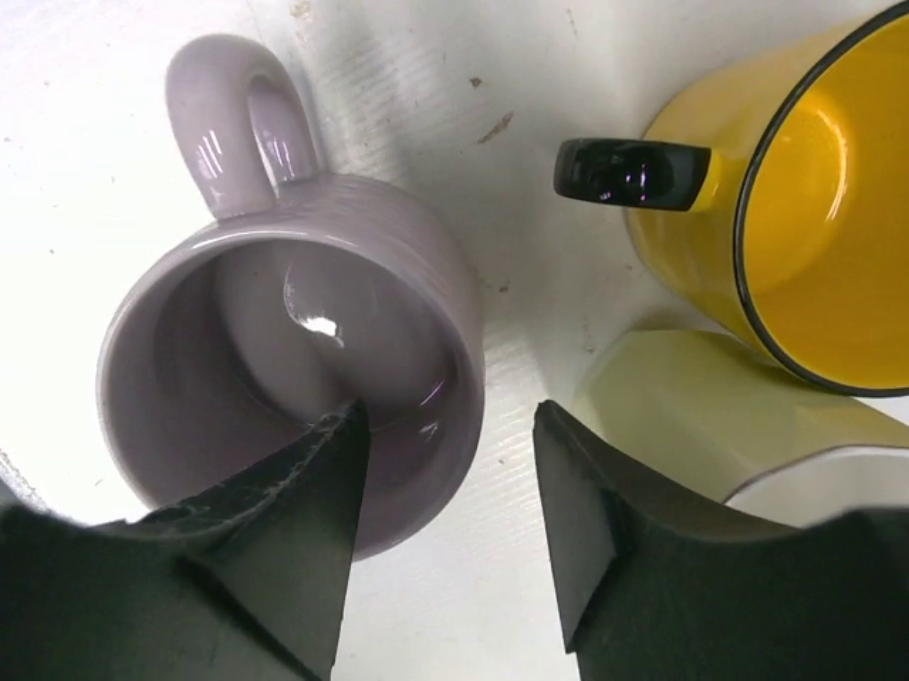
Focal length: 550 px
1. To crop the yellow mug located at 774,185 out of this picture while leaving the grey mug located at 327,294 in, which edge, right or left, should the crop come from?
right
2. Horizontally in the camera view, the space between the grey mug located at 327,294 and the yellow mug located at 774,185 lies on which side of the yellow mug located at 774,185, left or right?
left
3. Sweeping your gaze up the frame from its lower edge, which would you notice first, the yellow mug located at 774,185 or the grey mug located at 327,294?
the grey mug
